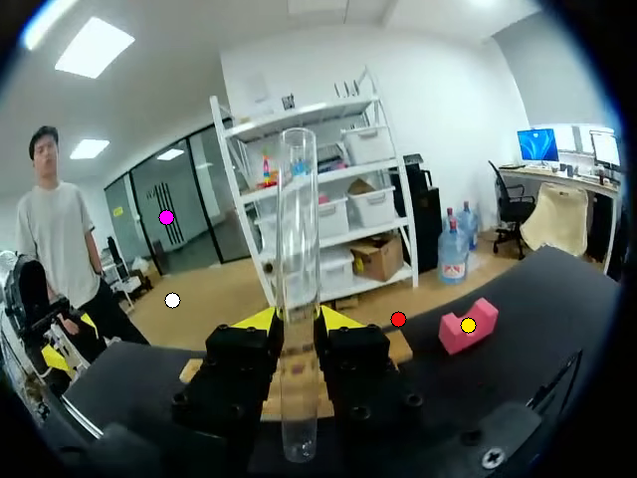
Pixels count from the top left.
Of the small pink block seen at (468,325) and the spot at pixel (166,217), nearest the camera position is the small pink block seen at (468,325).
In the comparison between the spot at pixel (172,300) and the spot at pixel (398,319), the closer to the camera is the spot at pixel (398,319).
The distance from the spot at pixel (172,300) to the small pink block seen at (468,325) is 3.1 meters.
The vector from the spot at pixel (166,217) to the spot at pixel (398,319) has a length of 3.9 meters.
